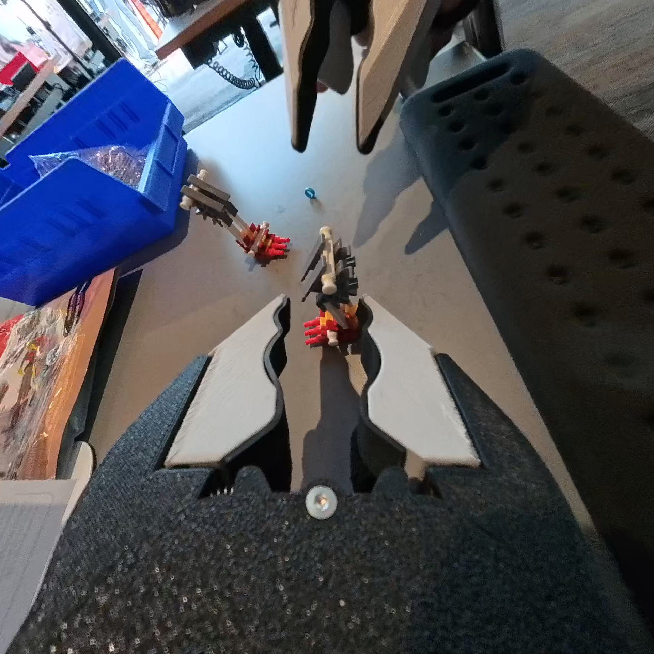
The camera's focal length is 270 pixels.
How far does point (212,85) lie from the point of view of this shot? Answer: 269.1 cm
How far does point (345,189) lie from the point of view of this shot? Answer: 23.6 cm
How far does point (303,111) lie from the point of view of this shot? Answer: 14.4 cm
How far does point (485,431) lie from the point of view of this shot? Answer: 6.8 cm
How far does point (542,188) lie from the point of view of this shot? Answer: 14.5 cm
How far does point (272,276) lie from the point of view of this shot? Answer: 22.9 cm
